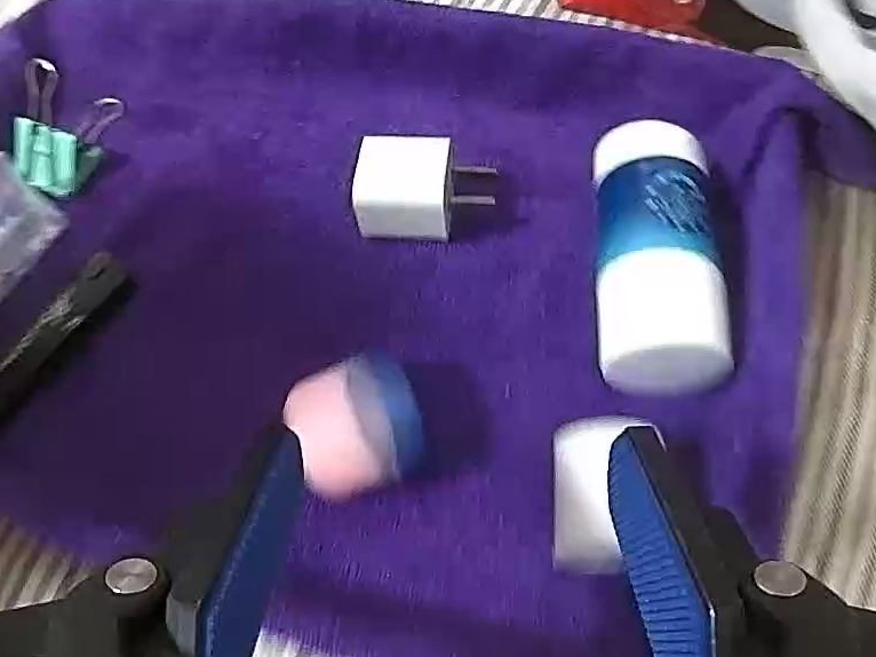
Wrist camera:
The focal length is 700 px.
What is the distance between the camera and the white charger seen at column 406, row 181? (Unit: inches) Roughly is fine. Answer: The z-distance from the camera to the white charger seen at column 406, row 181 is 8 in.
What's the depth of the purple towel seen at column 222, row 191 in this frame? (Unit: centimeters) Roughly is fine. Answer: In this image, the depth of the purple towel seen at column 222, row 191 is roughly 25 cm.
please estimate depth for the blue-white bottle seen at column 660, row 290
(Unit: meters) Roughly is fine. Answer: Seen from the camera, the blue-white bottle seen at column 660, row 290 lies at a depth of 0.18 m.
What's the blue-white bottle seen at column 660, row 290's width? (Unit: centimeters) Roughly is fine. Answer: Edge to edge, the blue-white bottle seen at column 660, row 290 spans 3 cm.
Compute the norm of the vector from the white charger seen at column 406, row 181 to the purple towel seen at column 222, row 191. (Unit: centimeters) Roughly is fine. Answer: From the white charger seen at column 406, row 181 to the purple towel seen at column 222, row 191 it is 8 cm.
